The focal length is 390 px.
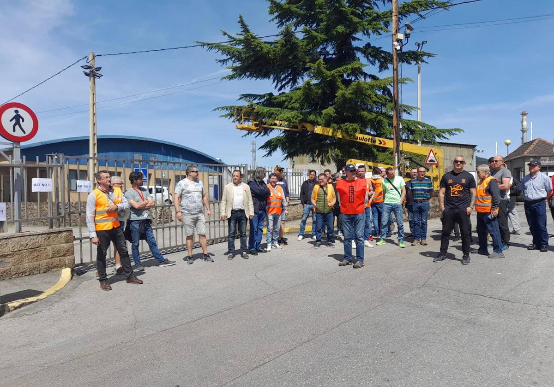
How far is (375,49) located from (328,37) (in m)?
2.86

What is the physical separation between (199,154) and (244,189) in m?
26.6

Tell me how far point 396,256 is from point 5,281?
23.0 feet

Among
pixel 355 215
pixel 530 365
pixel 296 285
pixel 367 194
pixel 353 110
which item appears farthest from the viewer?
pixel 353 110

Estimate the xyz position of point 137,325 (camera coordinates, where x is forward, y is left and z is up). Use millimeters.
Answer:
(4496, 1622, -1541)

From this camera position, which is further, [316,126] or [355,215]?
[316,126]

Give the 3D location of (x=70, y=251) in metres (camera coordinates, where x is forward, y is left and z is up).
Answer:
(6.88, 3.68, -1.03)

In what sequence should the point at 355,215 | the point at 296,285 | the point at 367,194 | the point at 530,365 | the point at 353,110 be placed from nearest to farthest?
the point at 530,365, the point at 296,285, the point at 355,215, the point at 367,194, the point at 353,110

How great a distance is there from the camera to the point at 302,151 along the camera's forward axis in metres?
20.2

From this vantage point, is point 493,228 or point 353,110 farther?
point 353,110

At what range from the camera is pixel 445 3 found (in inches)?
677

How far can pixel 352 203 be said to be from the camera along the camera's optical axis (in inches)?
280

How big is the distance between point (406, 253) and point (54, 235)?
22.5 feet

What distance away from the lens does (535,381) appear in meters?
3.01

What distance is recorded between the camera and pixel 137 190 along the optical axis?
6.98 metres

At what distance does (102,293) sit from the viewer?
5.85 m

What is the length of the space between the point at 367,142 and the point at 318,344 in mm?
14993

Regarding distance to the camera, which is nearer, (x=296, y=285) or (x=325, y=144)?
(x=296, y=285)

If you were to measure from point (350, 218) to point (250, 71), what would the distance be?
15.7 meters

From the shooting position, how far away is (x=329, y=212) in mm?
9430

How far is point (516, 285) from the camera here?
5660 millimetres

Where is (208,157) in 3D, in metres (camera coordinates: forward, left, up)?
(34.22, 6.08, 3.17)

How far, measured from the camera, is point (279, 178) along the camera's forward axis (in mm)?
10047
